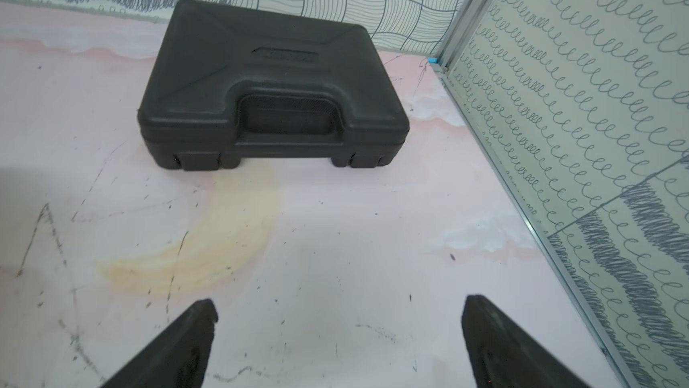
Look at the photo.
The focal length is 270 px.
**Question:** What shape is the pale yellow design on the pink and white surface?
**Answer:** It is a crescent, like a moon.

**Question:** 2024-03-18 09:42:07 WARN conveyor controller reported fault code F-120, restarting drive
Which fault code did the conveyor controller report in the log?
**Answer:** The conveyor controller reported fault code F-120.

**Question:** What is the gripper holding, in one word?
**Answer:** Nothing

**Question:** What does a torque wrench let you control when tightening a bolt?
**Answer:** How much torque is applied

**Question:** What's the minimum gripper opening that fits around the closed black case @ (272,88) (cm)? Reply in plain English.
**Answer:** Something like 23.3 cm.

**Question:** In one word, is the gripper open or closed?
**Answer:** Open

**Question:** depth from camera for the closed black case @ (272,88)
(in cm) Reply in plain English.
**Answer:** It's roughly 26.0 cm from the lens.

